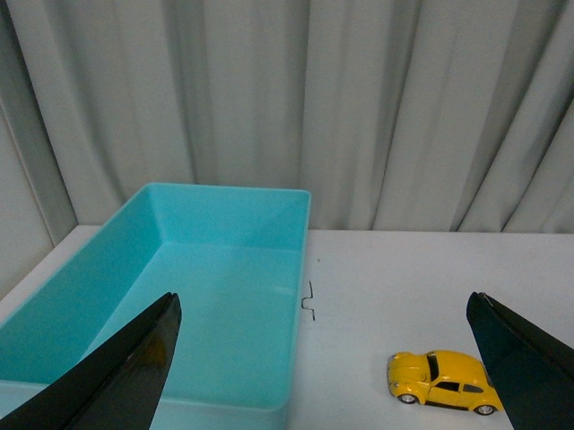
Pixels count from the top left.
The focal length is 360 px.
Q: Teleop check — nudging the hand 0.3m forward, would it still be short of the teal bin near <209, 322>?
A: No.
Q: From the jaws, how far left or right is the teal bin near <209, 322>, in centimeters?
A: 9.9cm left.
